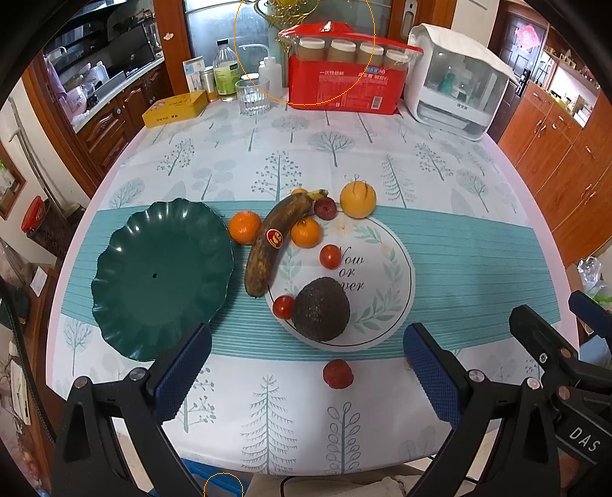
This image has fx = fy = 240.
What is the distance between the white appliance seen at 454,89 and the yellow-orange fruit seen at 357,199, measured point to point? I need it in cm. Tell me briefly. Around 48.1cm.
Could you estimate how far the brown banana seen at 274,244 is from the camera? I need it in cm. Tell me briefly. Its depth is about 28.0cm.
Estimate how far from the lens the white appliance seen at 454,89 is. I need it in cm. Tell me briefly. Maybe 39.0cm.
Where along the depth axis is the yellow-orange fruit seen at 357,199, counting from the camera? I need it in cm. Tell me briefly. I'd estimate 30.4cm.
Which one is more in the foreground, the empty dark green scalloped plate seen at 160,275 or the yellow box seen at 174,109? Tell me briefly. The empty dark green scalloped plate.
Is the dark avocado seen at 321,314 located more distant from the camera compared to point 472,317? nope
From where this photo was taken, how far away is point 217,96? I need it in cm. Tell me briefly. I'd estimate 53.9cm.
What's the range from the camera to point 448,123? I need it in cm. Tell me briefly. 48.6cm or so.
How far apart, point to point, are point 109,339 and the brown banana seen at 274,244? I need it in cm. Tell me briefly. 26.1cm
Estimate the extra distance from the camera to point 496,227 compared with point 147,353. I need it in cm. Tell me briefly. Around 13.4cm deeper.
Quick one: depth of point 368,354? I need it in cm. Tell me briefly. The depth is 25.2cm.
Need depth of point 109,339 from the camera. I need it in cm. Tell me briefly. Approximately 21.7cm.
